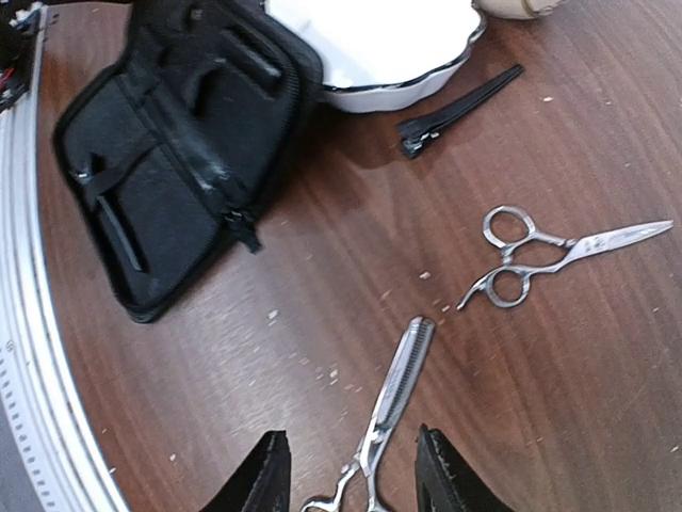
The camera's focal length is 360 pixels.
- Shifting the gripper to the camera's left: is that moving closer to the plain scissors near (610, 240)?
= no
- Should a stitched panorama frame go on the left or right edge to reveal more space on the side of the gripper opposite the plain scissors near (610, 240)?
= left
